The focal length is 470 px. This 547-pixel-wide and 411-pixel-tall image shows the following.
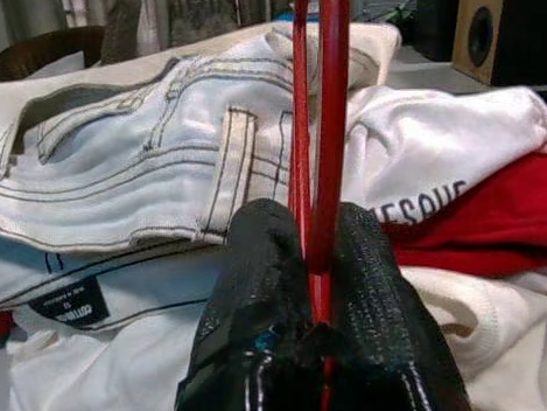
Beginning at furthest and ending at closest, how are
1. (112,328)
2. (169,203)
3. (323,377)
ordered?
(112,328) > (169,203) > (323,377)

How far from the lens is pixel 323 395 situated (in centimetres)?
6.3

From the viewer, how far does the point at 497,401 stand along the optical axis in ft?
0.631

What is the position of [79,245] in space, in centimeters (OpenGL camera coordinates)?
(-8.8, -1.8, -21.4)

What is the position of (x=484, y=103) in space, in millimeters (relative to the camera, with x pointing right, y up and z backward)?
(105, 51, -232)

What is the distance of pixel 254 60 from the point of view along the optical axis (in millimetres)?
197

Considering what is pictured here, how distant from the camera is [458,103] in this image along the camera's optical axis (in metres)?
0.223

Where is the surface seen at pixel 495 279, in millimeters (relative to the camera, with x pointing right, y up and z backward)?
(98, -32, -208)

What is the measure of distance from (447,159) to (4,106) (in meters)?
0.267

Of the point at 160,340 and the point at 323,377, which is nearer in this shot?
the point at 323,377

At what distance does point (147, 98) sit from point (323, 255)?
17.9 cm

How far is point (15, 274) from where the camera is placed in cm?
24.9

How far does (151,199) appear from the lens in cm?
19.7

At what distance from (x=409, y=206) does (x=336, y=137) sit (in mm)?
154

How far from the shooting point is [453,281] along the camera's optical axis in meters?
0.197

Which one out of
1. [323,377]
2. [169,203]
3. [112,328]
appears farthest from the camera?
[112,328]

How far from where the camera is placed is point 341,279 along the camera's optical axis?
0.072 meters

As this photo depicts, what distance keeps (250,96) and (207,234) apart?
6.1cm

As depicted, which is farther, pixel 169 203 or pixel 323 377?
pixel 169 203

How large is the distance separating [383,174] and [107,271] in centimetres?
14.2

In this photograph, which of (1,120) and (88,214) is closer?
(88,214)

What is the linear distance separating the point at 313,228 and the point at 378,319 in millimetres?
18

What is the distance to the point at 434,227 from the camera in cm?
22.4
